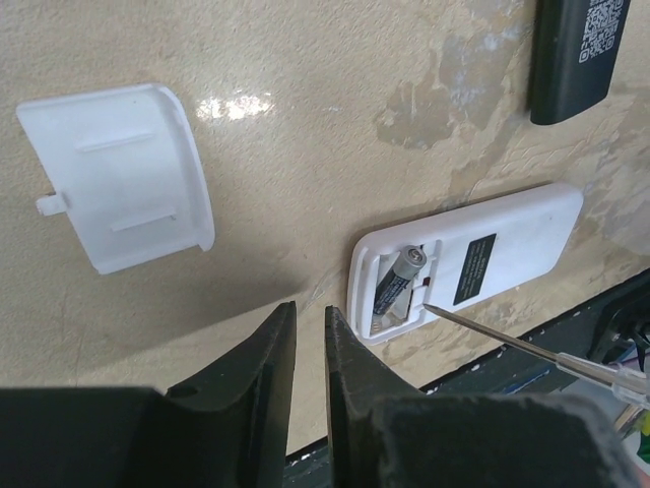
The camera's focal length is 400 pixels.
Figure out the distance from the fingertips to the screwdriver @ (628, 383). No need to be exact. 10 centimeters
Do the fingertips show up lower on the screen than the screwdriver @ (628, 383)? no
